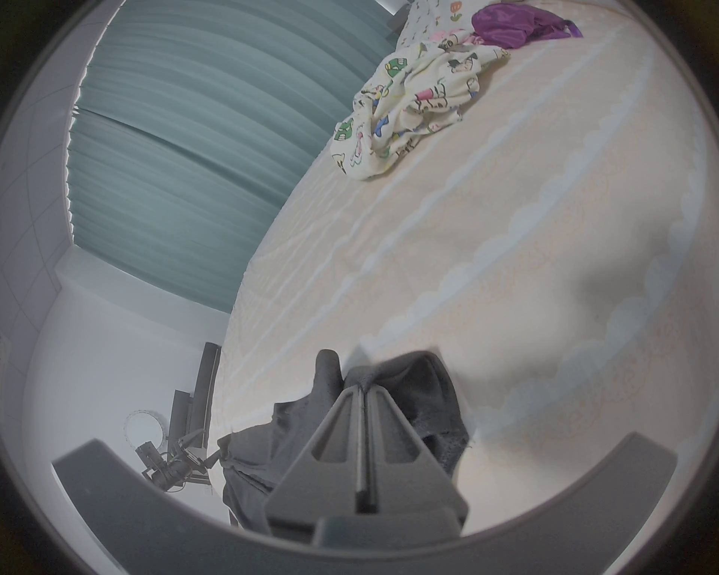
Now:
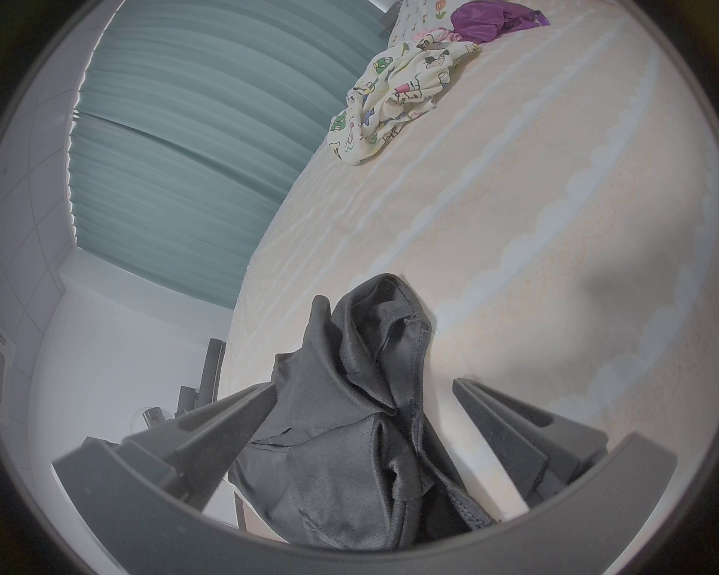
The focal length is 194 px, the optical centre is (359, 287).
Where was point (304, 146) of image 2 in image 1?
[305, 150]
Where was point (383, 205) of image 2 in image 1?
[399, 245]
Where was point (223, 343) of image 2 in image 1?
[218, 347]
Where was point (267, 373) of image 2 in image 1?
[261, 408]
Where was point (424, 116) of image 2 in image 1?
[447, 130]
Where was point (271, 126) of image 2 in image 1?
[273, 129]
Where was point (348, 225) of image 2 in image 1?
[353, 260]
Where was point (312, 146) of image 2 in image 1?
[313, 151]
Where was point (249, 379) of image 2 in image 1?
[242, 406]
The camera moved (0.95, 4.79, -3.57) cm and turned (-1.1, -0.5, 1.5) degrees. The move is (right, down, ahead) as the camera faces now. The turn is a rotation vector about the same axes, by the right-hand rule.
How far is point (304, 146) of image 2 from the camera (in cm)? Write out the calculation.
Same point in image 1: (305, 150)
Lens distortion: too large to triangulate
Depth by eye ≈ 119.5 cm
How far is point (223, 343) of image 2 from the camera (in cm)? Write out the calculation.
Same point in image 1: (218, 347)
Lens distortion: too large to triangulate
Depth by eye ≈ 200.5 cm
